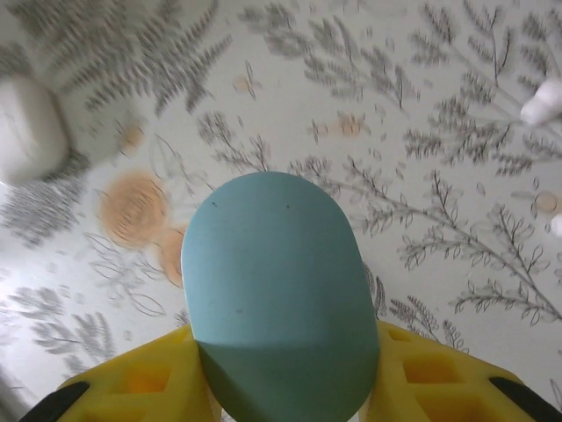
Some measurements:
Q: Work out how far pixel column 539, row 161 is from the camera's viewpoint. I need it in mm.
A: 157 millimeters
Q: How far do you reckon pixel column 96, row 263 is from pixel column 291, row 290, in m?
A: 0.154 meters
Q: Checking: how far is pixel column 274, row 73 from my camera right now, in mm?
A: 186 millimeters
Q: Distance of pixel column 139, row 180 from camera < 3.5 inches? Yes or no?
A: No
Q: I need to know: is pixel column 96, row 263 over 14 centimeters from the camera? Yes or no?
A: Yes
